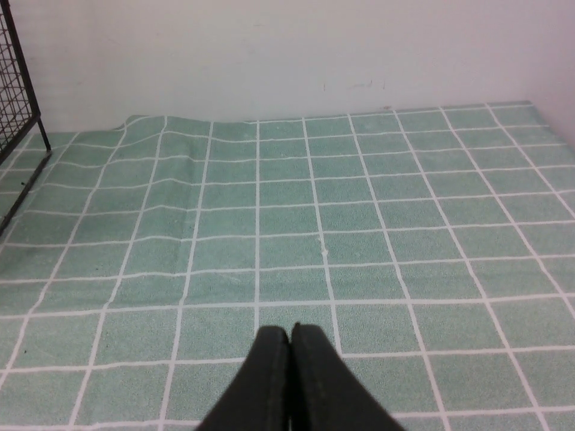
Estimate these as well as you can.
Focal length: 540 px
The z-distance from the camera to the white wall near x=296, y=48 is 55.9 cm.
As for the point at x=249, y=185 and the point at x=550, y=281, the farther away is the point at x=249, y=185.
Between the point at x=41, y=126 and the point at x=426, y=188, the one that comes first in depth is the point at x=426, y=188.
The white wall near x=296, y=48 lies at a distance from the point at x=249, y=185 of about 16.6 cm.
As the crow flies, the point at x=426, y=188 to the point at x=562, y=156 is 14.3 cm.
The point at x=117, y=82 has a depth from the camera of 56.7 cm.
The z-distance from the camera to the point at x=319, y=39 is 55.6 cm.
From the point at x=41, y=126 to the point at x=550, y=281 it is 50.6 cm.
